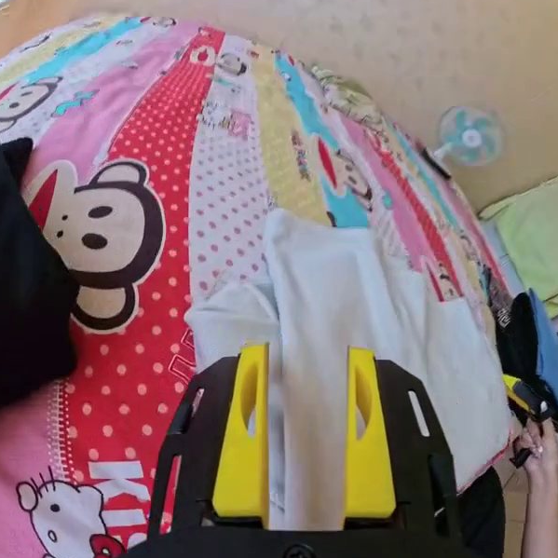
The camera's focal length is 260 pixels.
| range to point 155,406 | 7 inches |
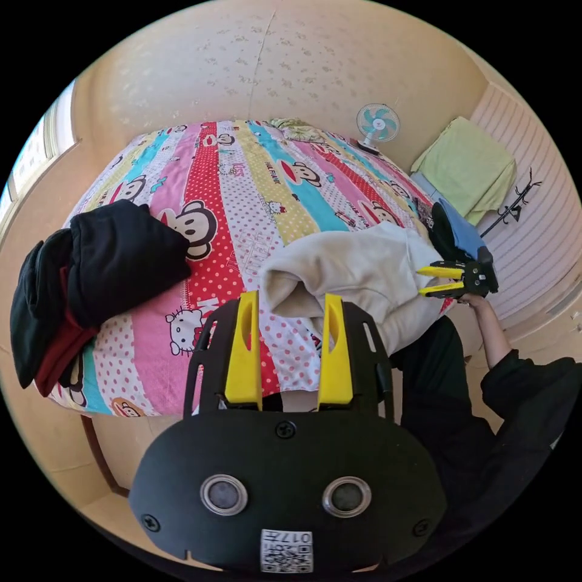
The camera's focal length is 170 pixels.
| range to point 324,197 | 21 inches |
